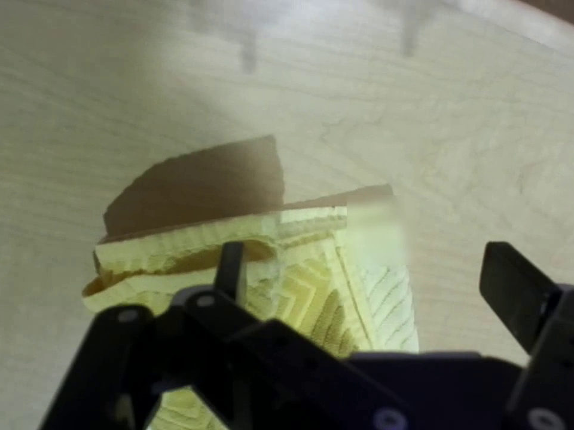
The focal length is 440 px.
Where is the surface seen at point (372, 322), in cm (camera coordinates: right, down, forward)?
(5.7, 7.1, 29.0)

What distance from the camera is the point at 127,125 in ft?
0.864

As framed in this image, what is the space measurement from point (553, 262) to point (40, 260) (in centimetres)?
36.0

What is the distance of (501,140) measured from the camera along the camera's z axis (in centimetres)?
30.8

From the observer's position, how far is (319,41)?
0.273 m

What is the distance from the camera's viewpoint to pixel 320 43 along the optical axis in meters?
0.273

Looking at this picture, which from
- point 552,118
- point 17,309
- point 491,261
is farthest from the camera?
point 552,118

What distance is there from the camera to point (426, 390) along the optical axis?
0.278 ft

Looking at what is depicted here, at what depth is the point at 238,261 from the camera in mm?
140

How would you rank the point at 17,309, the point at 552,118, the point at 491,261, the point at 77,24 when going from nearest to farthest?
the point at 491,261 → the point at 77,24 → the point at 17,309 → the point at 552,118

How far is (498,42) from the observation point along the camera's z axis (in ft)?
0.964

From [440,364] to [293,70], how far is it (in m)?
0.221

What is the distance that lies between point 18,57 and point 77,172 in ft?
0.229

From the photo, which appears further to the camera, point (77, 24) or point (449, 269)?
point (449, 269)

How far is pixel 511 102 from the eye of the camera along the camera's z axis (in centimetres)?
30.4

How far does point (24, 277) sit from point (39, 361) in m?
0.057

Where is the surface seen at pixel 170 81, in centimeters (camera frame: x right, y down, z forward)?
(-7.0, -8.0, 26.3)

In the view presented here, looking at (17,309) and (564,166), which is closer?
(17,309)

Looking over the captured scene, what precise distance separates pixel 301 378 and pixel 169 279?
15.8 cm

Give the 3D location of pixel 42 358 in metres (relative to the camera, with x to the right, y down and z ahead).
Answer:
(-0.157, 0.092, 0.282)

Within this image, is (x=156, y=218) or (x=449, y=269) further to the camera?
(x=449, y=269)

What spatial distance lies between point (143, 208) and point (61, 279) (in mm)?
69

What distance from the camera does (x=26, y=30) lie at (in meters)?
0.244
